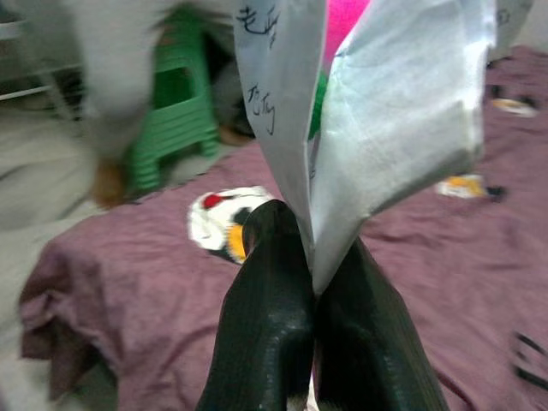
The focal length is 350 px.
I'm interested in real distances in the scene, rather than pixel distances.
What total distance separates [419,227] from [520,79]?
2.578 ft

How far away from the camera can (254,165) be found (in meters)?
0.603

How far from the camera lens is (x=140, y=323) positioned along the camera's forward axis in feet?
1.149

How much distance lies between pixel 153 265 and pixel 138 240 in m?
0.053

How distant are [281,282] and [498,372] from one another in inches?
13.07

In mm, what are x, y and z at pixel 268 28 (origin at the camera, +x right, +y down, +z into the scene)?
(-1, -36, 71)

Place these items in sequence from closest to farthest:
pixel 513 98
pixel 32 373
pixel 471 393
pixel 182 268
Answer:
pixel 471 393, pixel 182 268, pixel 32 373, pixel 513 98

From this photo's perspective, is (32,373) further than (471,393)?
Yes

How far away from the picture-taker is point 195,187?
21.53 inches

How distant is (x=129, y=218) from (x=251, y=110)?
433 millimetres

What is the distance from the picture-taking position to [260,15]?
0.073 metres

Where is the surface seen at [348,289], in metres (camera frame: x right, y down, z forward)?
(0.013, 0.015, 0.060)

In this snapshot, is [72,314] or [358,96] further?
[72,314]

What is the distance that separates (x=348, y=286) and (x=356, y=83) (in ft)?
0.117

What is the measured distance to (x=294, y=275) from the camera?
0.199ft

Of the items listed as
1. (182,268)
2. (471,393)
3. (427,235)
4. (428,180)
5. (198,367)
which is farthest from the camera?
(427,235)

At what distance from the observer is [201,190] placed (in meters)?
0.543

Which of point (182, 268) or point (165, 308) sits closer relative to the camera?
point (165, 308)

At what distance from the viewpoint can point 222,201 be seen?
0.522m

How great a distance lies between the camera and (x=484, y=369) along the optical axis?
0.297 metres

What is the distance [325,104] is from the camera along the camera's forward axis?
6.4 cm

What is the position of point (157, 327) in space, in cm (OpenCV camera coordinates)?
(-11.5, 12.2, 34.4)

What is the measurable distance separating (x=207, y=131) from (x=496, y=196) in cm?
86.6
